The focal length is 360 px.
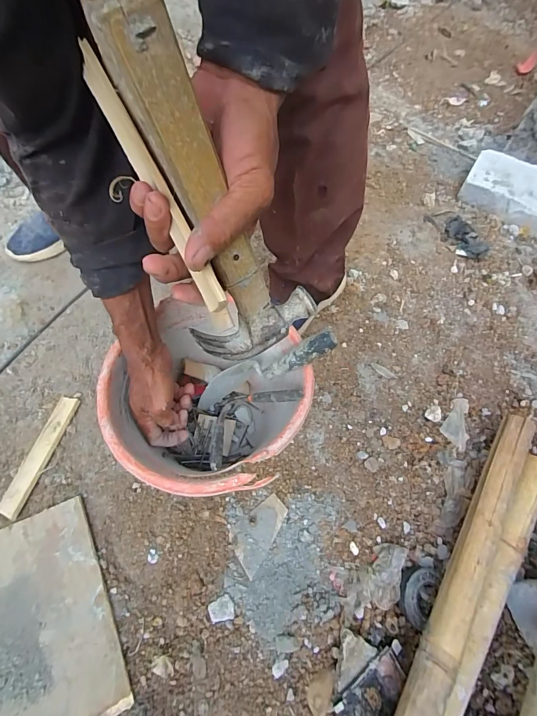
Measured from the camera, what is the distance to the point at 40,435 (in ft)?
1.999

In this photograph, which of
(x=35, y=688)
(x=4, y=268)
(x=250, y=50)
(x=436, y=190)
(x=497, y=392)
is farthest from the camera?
(x=436, y=190)

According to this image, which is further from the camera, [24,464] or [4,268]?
[4,268]

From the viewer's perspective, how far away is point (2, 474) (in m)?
0.587

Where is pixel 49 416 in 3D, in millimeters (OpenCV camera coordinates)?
(-385, 104, 627)

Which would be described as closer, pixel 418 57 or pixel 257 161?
pixel 257 161

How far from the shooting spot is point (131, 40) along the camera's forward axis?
0.176 m

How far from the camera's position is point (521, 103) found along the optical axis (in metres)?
1.317

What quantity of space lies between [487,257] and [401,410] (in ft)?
1.636

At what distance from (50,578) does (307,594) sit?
0.381 m

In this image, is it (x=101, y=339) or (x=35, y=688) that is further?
(x=101, y=339)

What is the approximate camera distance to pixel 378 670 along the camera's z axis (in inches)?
18.92

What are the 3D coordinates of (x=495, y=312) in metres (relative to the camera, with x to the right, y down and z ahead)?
(0.515, -0.102, 0.810)

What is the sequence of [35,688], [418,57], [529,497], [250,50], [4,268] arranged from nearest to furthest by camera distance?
[250,50], [35,688], [529,497], [4,268], [418,57]

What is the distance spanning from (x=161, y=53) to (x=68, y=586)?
641 mm

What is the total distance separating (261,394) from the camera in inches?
21.28

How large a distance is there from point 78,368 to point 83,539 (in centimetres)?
30.2

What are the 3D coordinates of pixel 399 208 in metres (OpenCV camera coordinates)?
(0.364, -0.414, 0.990)

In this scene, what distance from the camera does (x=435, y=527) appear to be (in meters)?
0.584

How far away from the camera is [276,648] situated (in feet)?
1.664

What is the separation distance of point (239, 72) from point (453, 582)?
0.610 metres

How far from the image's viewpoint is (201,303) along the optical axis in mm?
293

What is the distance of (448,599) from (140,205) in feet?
1.911
